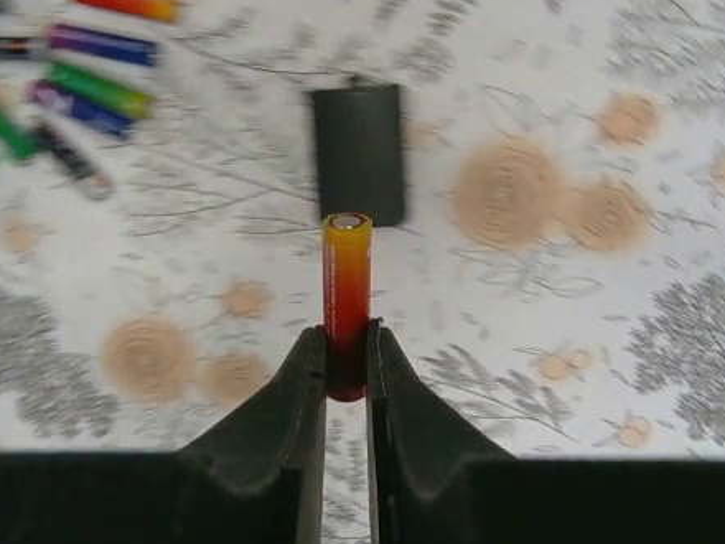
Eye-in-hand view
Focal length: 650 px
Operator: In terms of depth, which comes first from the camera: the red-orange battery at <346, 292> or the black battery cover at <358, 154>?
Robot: the red-orange battery
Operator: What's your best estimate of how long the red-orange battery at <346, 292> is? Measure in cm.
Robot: roughly 4.2 centimeters
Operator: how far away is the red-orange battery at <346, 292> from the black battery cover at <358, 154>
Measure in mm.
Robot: roughly 131 millimeters
